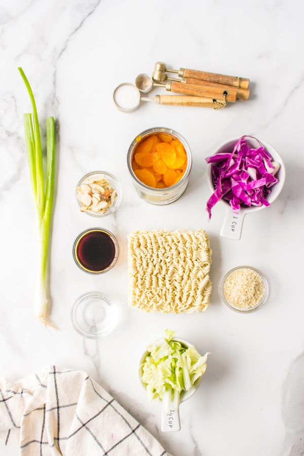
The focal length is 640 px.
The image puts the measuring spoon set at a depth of 77.4 centimeters.
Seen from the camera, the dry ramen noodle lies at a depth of 75.5 centimeters.
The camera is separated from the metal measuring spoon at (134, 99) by 78.6 centimeters.
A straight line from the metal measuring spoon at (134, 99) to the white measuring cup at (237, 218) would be 20.0 centimeters long.
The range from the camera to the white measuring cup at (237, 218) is 72.2 centimeters.
